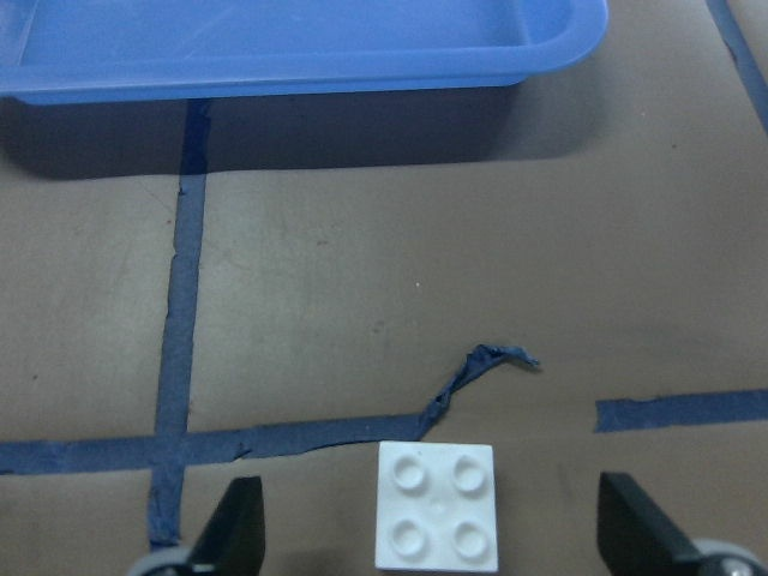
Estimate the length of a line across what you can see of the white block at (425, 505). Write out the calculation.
Physical size: about 3.2 cm
Edge pixels: (377, 504), (494, 508)
Size in pixels = sqrt((494 - 377)^2 + (508 - 504)^2) = 117 px
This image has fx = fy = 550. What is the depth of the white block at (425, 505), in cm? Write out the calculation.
Depth = focal length * physical size / size in pixels = 550 * 3.2 / 117 = 15.0 cm
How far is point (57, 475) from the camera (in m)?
0.169
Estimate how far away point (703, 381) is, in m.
0.185
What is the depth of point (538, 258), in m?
0.204
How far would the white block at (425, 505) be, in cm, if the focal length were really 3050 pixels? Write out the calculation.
Depth = focal length * physical size / size in pixels = 3050 * 3.2 / 117 = 83.4 cm
